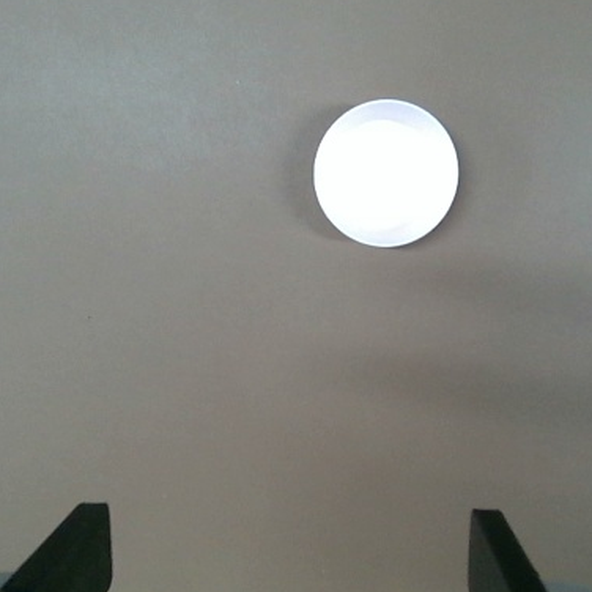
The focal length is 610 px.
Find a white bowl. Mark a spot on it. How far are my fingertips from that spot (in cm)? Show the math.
Where the fingertips would meet: at (290, 544), depth ≈ 16.4 cm
White bowl: at (384, 166), depth ≈ 54.4 cm
Forward = object depth − fingertip depth = 54.4 − 16.4 = 38.0 cm
Right of the fingertips ≈ 6.0 cm
Down from the fingertips ≈ -19.4 cm
Straight-line distance = √(forward² + right² + down²) = √(38.0² + 6.0² + (-19.4)²) = 43.1 cm
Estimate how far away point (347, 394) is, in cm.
59.6
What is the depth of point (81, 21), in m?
0.529
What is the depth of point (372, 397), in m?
0.596
